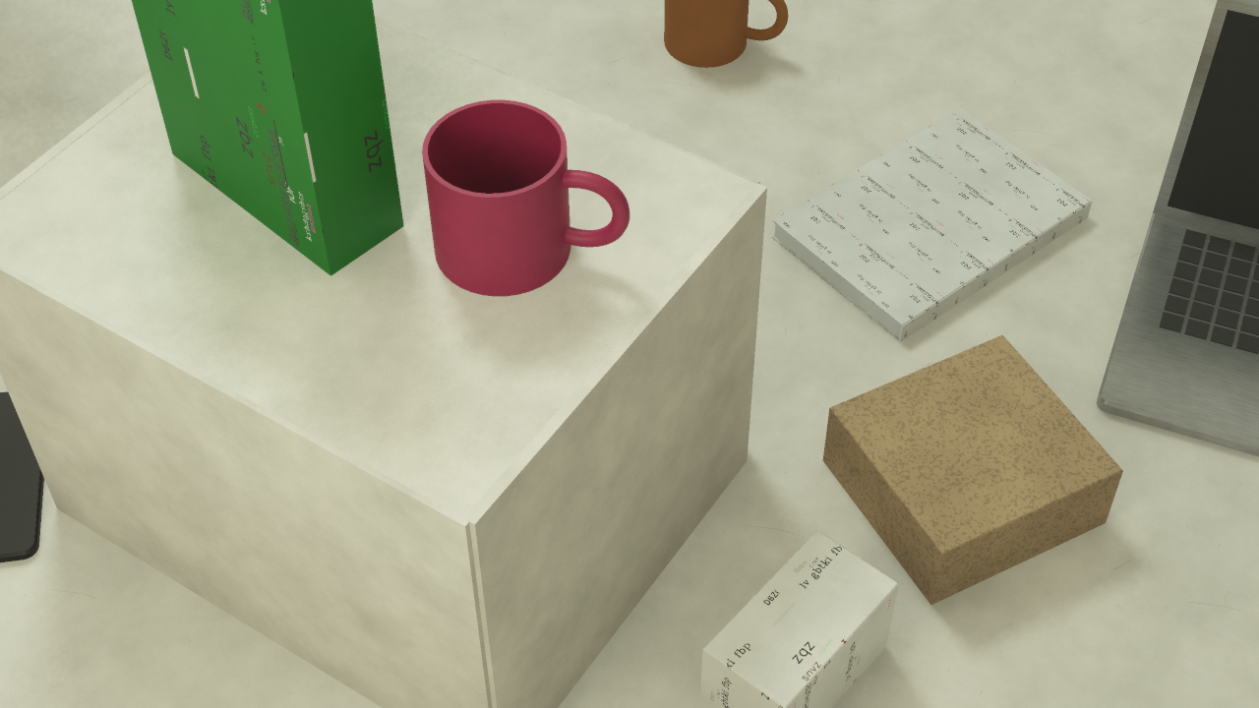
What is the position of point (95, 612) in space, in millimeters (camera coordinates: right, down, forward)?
(-356, 172, 1183)

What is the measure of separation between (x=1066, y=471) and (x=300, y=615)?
0.509 m

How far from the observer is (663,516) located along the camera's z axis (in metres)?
1.155

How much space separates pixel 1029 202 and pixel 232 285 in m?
0.679

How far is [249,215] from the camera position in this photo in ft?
3.441

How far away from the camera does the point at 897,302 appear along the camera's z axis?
133.9 cm

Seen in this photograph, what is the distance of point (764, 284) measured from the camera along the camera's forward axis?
54.24 inches

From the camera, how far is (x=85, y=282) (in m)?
1.014

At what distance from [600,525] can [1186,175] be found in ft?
1.983

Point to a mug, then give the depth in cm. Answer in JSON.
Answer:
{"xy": [509, 223], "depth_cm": 96.3}

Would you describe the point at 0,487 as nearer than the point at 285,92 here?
No

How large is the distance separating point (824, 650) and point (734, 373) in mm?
193

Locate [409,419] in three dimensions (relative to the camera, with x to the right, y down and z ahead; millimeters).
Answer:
(-117, 35, 946)

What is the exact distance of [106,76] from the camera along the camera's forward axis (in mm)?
1546

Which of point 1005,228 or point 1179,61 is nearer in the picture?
point 1005,228

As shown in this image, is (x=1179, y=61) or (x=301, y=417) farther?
(x=1179, y=61)

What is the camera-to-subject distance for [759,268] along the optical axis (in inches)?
43.82

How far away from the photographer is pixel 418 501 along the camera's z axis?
91.2 cm
